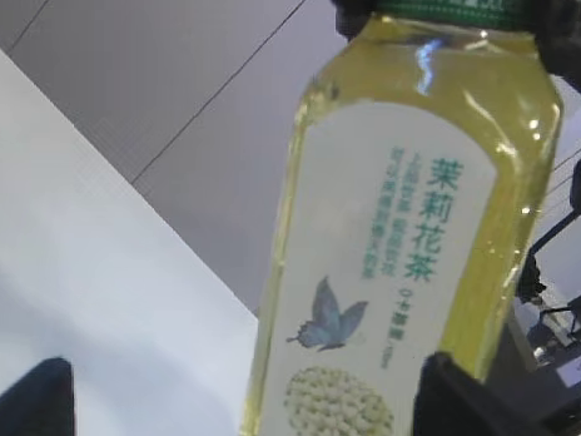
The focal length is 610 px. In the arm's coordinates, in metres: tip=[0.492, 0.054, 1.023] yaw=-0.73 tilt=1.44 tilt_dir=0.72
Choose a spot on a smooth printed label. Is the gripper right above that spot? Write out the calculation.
Smooth printed label: pixel (367, 333)
Going straight down, the gripper lands: below the image
Gap right in the image: about 0.020 m
Gap up in the image: about 0.020 m
Image right, in the arm's axes = (cos(yaw), sin(yaw)) = (cos(-0.73), sin(-0.73)) = (0.745, -0.667)
Image up, in the arm's axes = (-sin(yaw), cos(yaw)) = (0.667, 0.745)
Move = gap right * image right + gap up * image up = 0.020 * (0.745, -0.667) + 0.020 * (0.667, 0.745) = (0.028, 0.002) m
Goal = tip + move = (0.492, 0.054) + (0.028, 0.002) = (0.520, 0.056) m
Distance to move = sqrt(0.028^2 + 0.002^2) = 0.028 m
Lined up (within 0.02 m)? 0.028 >= 0.02, so no
